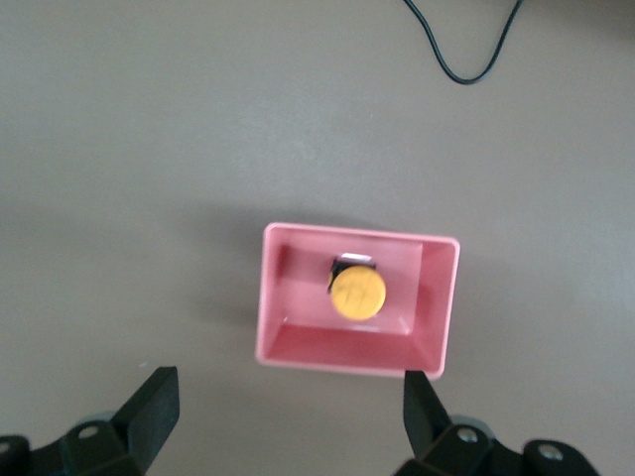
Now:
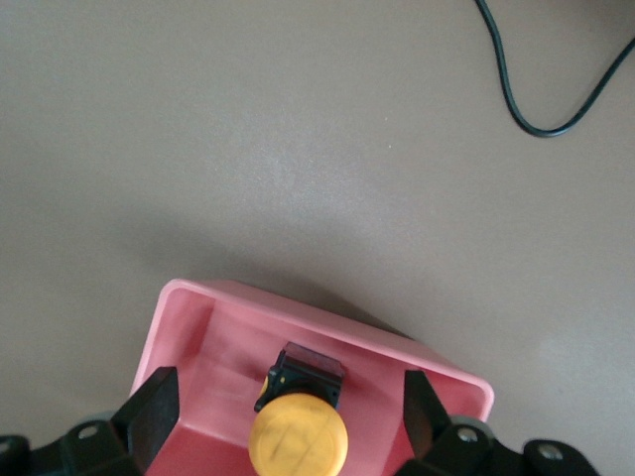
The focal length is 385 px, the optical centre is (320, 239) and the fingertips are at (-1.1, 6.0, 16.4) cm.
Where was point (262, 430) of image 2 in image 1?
[338, 289]
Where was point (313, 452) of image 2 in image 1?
[367, 294]
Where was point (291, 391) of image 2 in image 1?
[347, 267]
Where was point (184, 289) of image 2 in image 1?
[277, 227]
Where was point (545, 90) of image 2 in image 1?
[465, 51]
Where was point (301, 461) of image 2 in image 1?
[361, 300]
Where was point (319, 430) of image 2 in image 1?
[368, 281]
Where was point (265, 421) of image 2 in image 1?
[338, 284]
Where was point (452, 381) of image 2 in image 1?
[437, 246]
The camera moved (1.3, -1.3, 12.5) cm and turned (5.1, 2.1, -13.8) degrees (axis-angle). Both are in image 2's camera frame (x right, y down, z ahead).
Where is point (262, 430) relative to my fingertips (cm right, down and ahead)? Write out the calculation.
Match in image 1: (338, 289)
Lens distortion: small
Corrected for the turn = (338, 289) rotated by (-5.1, -2.1, 13.8) degrees = (307, 325)
Parallax in y = 325 − 430 = -105 px
Pixels from centre = 325 − 239 = 86 px
Depth = (focal length × move down − pixels from centre × move ahead) / parallax = (385 × (-1.3) − 86 × 12.5) / (-105) = (-500.5 − 1075) / (-105) = -1575.5 / (-105) = 15.0 cm
Right of the camera = (x − centre x) × depth / focal length = (262 − 320) × 15.0 / 385 = -2.3 cm
Down from the camera = (y − centre y) × depth / focal length = (430 − 239) × 15.0 / 385 = 7.4 cm
Offset = (right, down, depth) − fingertips = (-2.3, 7.4, 15.0) − (-1.1, 6.0, 16.4) = (-1.2, 1.4, -1.4) cm
Between the fingers? maybe
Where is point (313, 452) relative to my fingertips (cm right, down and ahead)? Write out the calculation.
Match in image 1: (367, 294)
Lens distortion: small
Corrected for the turn = (367, 294) rotated by (-5.1, -2.1, 13.8) degrees = (335, 337)
Parallax in y = 337 − 452 = -115 px
Pixels from centre = 337 − 239 = 98 px
Depth = (focal length × move down − pixels from centre × move ahead) / parallax = (385 × (-1.3) − 98 × 12.5) / (-115) = (-500.5 − 1225) / (-115) = -1725.5 / (-115) = 15.0 cm
Right of the camera = (x − centre x) × depth / focal length = (313 − 320) × 15.0 / 385 = -0.3 cm
Down from the camera = (y − centre y) × depth / focal length = (452 − 239) × 15.0 / 385 = 8.3 cm
Offset = (right, down, depth) − fingertips = (-0.3, 8.3, 15.0) − (-1.1, 6.0, 16.4) = (0.8, 2.3, -1.4) cm
Between the fingers? no
